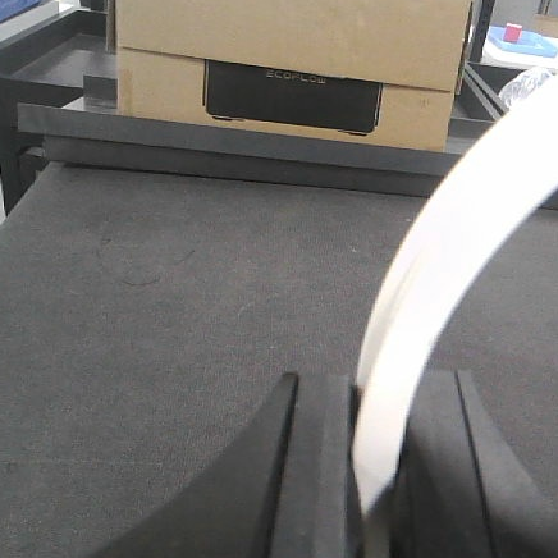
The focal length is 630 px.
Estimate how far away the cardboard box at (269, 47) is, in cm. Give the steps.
Physical span: about 45.5 cm
Opposite edges: (115, 28), (460, 71)
Apparent span = sqrt((460 - 115)^2 + (71 - 28)^2) = 348 px
Distance from the camera = focal length * physical span / apparent span = 630 * 45.5 / 348 = 82.4 cm
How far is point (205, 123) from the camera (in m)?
0.870
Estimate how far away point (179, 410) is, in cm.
52.4
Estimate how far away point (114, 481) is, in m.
0.458
